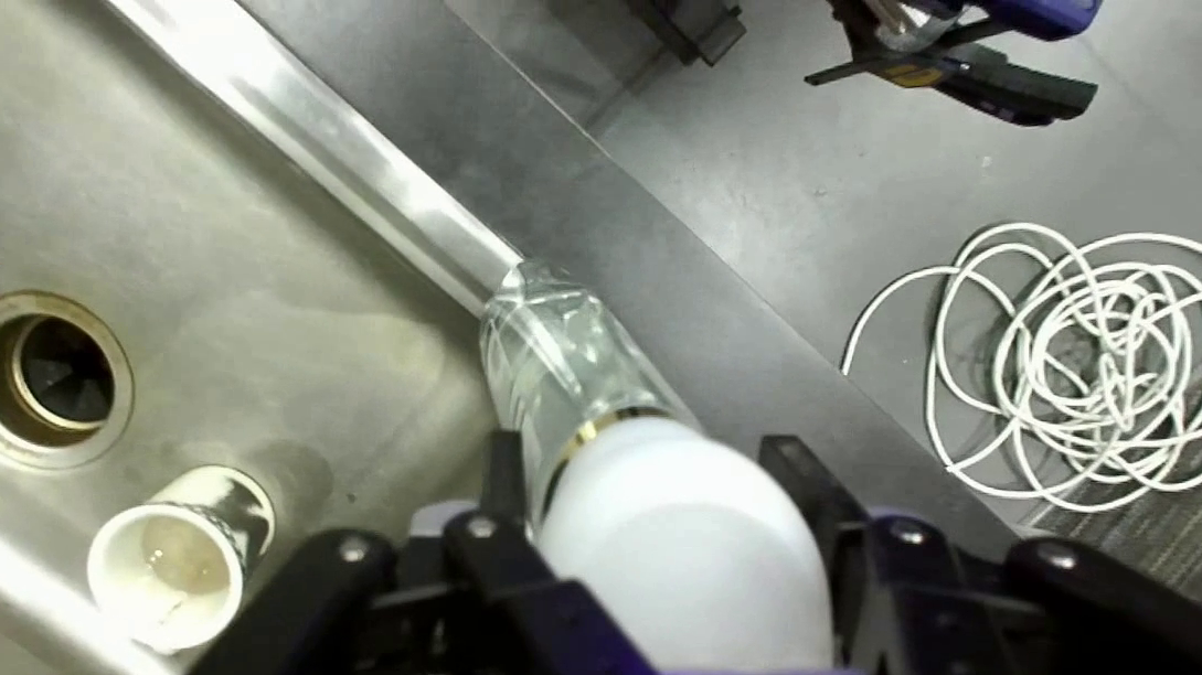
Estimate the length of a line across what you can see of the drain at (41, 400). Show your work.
Actual span ≈ 11.2 cm
Opposite edges: (41, 293), (41, 465)
Span in the image = 465 - 293 = 172 px
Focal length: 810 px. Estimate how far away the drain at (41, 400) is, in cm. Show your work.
Depth = focal length · actual span / span in the image = 810 · 11.2 / 172 = 52.7 cm
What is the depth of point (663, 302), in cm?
36.0
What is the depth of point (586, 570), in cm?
12.1
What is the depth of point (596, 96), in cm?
116.2
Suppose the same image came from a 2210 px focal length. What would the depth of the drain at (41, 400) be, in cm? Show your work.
Depth = focal length · actual span / span in the image = 2210 · 11.2 / 172 = 143.9 cm
